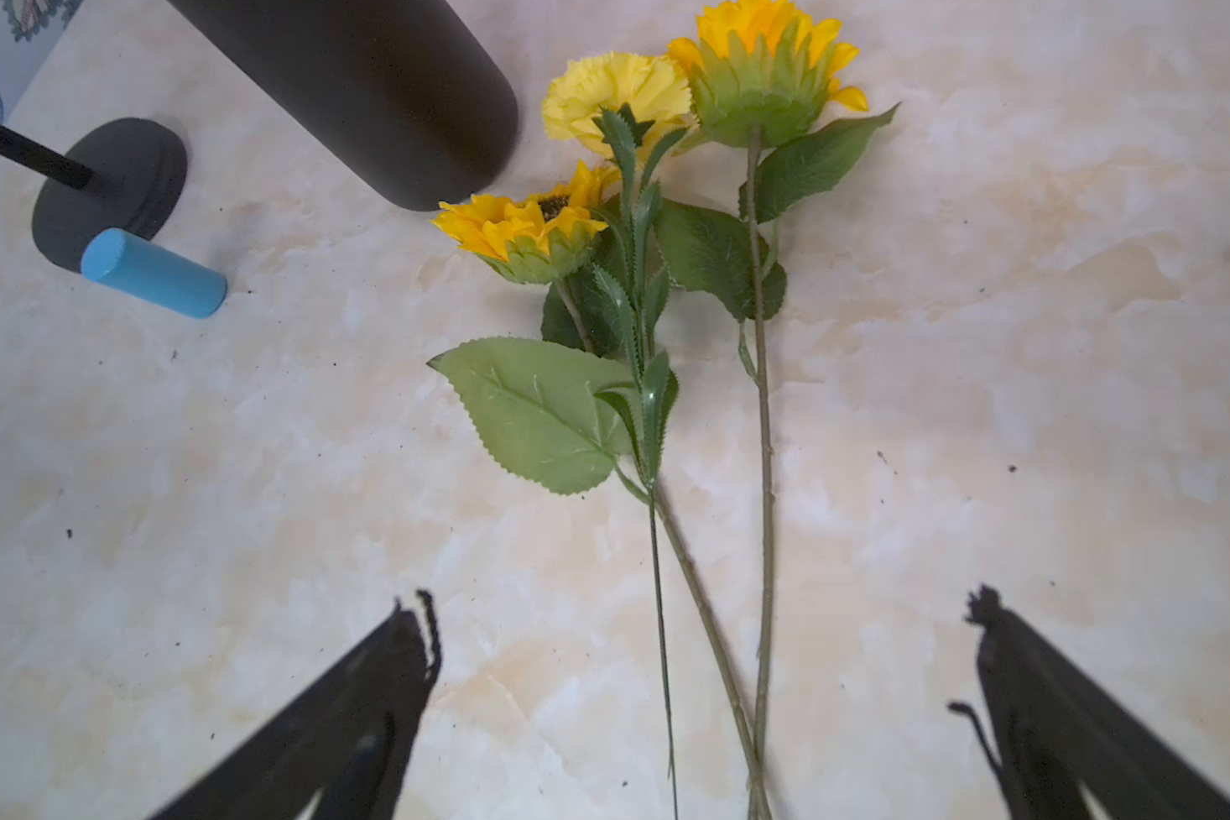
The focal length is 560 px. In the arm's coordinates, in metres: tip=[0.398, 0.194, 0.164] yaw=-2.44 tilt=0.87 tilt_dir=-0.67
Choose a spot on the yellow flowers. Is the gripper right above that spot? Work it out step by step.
Yellow flowers: at (767, 66)
Spot straight below the gripper: (784, 610)
Gap right in the image ≈ 0.008 m, after correcting for the viewing angle (in raw pixels, the point is left of the landing spot)
Gap up in the image ≈ 0.204 m
Image right, in the arm's axes = (cos(yaw), sin(yaw)) = (cos(-2.44), sin(-2.44)) = (-0.764, -0.645)
Image up, in the arm's axes = (-sin(yaw), cos(yaw)) = (0.645, -0.764)
Move = gap right × image right + gap up × image up = 0.008 × (-0.764, -0.645) + 0.204 × (0.645, -0.764) = (0.125, -0.161) m
Goal = tip + move = (0.398, 0.194) + (0.125, -0.161) = (0.523, 0.033) m
Length of the move = √(0.125² + (-0.161)²) = 0.204 m
Lined up (within 0.02 m)? 0.204 ≥ 0.02, so no
